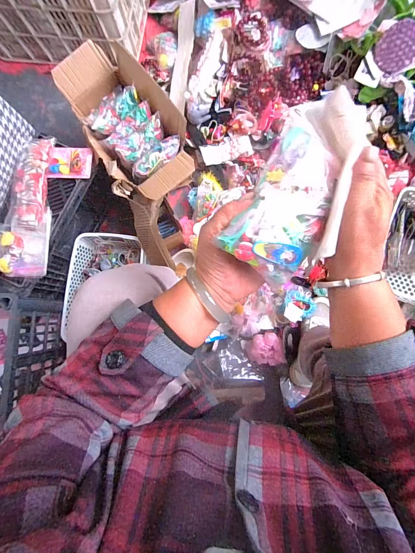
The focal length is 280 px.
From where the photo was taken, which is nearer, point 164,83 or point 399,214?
point 399,214

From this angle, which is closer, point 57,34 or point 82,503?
point 82,503

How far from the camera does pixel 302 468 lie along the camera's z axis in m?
0.238

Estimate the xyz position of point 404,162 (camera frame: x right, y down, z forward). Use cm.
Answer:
(56.7, -33.0, 81.4)

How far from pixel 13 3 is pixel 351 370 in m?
1.174

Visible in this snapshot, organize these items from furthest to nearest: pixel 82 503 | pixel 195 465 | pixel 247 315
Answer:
pixel 247 315, pixel 195 465, pixel 82 503

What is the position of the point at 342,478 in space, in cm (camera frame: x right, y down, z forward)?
(12.3, 18.4, 25.7)

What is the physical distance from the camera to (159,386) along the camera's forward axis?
0.307 metres

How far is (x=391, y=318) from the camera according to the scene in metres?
0.264

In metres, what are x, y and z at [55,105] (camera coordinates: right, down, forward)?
(-0.513, -0.578, 0.952)

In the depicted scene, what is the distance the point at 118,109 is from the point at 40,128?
1.417ft

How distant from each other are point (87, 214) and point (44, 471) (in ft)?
2.230

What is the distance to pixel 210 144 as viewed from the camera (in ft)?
2.730

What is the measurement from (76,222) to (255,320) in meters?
0.530

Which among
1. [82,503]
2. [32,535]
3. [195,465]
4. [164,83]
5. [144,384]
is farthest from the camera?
[164,83]

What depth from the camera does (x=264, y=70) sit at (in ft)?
2.577

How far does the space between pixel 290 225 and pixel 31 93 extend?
1.139m

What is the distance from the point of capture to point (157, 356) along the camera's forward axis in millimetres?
288

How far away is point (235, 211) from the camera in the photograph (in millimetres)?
272

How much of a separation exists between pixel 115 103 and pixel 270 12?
56.0 centimetres

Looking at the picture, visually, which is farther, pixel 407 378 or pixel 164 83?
pixel 164 83

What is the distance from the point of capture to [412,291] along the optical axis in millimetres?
788

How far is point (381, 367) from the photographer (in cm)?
26.2
